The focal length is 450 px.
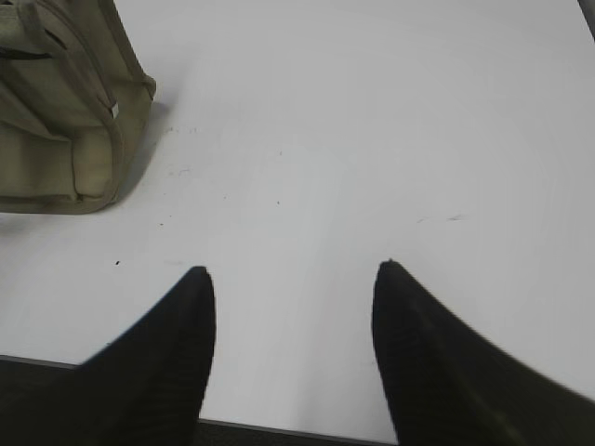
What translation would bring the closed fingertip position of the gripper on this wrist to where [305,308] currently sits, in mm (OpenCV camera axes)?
(6, 55, 233)

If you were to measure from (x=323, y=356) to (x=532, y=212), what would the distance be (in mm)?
222

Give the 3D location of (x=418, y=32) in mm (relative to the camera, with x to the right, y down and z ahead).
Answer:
(140, -203, 538)

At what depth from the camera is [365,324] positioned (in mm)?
348

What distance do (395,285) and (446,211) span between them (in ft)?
1.046

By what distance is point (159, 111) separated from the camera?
0.474 meters

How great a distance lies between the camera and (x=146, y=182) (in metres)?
0.424

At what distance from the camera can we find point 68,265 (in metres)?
0.378

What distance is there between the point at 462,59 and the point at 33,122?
428mm

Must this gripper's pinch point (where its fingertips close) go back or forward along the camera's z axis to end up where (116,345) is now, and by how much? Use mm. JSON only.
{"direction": "back", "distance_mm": 39}

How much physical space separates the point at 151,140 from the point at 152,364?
406mm

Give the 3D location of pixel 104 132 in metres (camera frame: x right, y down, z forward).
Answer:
(-0.167, -0.063, 0.393)

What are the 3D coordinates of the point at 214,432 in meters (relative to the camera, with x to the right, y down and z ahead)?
(-0.057, 0.152, 0.309)

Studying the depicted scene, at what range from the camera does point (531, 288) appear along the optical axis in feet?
1.188

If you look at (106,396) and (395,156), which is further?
(395,156)

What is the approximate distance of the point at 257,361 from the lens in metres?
0.334

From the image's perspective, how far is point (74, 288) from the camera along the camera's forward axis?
1.203ft

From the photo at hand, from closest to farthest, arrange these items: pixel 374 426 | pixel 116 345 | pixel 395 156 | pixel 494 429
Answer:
pixel 494 429 → pixel 116 345 → pixel 374 426 → pixel 395 156

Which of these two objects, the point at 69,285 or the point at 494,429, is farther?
the point at 69,285

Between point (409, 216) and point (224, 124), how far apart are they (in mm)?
206

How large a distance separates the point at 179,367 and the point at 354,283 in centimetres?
28.5

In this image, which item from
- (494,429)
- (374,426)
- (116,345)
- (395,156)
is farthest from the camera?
(395,156)

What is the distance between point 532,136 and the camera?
0.447m

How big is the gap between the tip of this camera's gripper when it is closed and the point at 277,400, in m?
0.227

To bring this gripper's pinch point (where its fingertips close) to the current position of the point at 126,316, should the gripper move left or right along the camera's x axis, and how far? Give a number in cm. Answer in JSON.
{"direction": "left", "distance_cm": 13.2}

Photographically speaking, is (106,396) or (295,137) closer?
(106,396)

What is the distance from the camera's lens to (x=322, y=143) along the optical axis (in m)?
0.447
